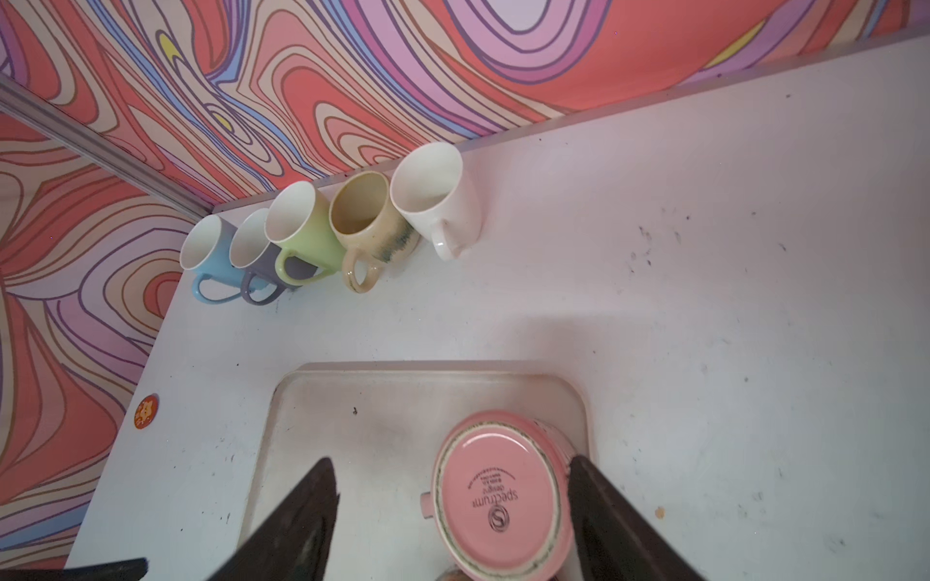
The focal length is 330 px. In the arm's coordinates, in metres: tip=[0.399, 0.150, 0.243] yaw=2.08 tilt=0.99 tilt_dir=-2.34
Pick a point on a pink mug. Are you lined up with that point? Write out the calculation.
Pink mug: pixel (498, 497)
Spot straight below the gripper: (522, 467)
Offset right in the image ≈ -0.016 m
Offset up in the image ≈ -0.014 m
Image right, in the arm's axes = (cos(yaw), sin(yaw)) = (cos(2.08), sin(2.08)) = (-0.487, 0.873)
Image up, in the arm's axes = (-sin(yaw), cos(yaw)) = (-0.873, -0.487)
Move = offset right * image right + offset up * image up = -0.016 * (-0.487, 0.873) + (-0.014) * (-0.873, -0.487) = (0.020, -0.007) m
New position = tip + move = (0.399, 0.150) + (0.020, -0.007) = (0.419, 0.143) m
Length of the move = sqrt(0.020^2 + (-0.007)^2) = 0.021 m
Lined up (within 0.02 m)? 0.021 >= 0.02, so no
